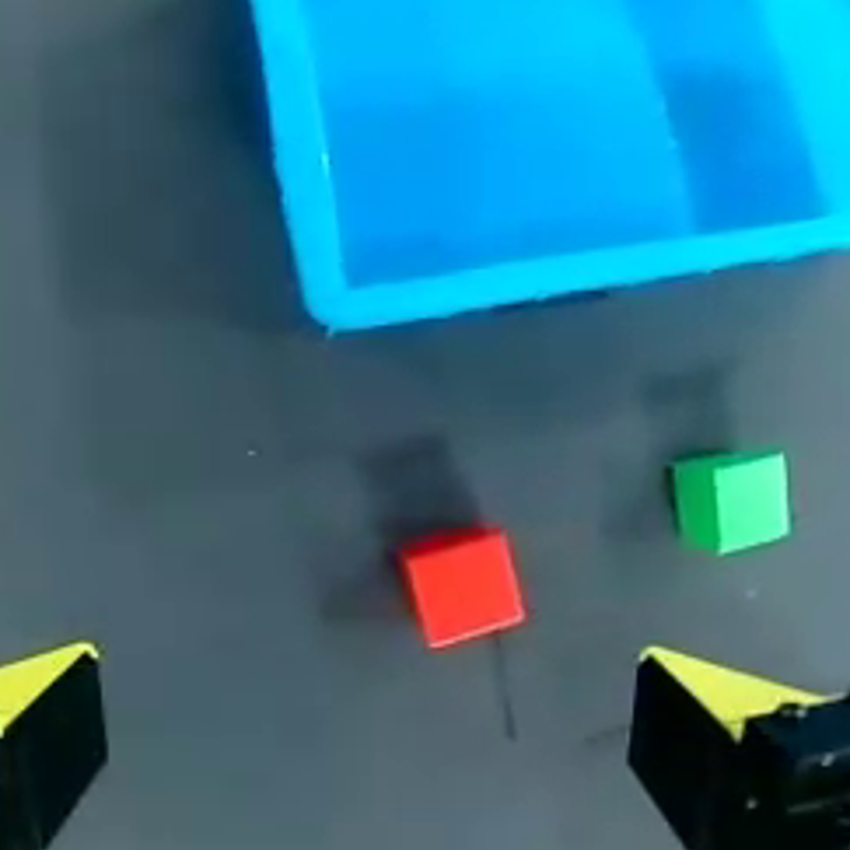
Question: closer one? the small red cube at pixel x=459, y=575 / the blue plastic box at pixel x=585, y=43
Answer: The small red cube, it seems.

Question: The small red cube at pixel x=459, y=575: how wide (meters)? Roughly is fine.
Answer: About 0.03 m, judging by the image.

